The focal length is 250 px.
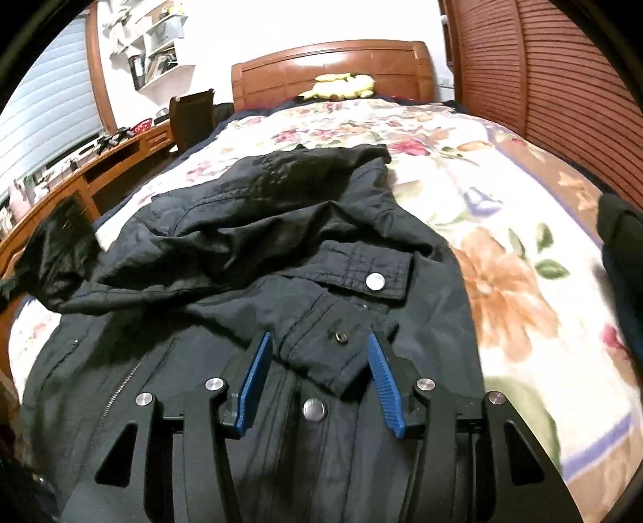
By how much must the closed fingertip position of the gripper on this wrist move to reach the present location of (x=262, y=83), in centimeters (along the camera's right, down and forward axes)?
(-40.6, -134.2, 129.0)

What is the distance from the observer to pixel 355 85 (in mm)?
1216

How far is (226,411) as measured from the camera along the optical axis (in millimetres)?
65

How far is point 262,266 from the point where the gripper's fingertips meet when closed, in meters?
0.10

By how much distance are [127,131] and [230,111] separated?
30.37 inches

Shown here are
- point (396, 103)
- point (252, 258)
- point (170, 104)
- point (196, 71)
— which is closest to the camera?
point (252, 258)

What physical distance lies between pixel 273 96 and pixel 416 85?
0.99m

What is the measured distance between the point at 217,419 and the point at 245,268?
0.511ft

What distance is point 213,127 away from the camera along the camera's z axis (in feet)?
4.25

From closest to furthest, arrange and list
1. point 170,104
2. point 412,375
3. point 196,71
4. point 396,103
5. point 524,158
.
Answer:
1. point 412,375
2. point 524,158
3. point 170,104
4. point 396,103
5. point 196,71

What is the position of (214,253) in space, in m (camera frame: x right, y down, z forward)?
(-0.087, -0.013, 0.198)

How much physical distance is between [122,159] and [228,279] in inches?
60.53

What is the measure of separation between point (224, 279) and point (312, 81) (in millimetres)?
1717

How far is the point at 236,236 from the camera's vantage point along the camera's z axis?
200 millimetres

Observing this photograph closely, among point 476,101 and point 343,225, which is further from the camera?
point 476,101

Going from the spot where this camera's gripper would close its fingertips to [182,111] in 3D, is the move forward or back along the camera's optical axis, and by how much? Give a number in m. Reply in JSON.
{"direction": "forward", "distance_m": 0.834}

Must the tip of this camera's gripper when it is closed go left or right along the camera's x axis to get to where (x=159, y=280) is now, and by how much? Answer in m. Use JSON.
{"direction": "left", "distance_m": 0.141}

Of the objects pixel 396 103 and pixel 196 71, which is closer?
pixel 396 103

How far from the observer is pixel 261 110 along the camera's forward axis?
4.518ft

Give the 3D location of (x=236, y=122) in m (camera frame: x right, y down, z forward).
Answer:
(-0.505, -0.886, 1.305)

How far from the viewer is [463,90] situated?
103.7 cm

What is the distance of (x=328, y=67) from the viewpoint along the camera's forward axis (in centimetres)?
131.4

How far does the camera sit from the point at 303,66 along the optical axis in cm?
132.9

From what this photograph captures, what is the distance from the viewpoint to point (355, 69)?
51.08 inches

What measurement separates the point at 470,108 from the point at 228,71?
1.70 m

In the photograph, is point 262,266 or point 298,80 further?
point 298,80

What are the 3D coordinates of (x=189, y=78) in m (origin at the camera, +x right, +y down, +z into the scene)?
(-1.067, -1.552, 1.441)
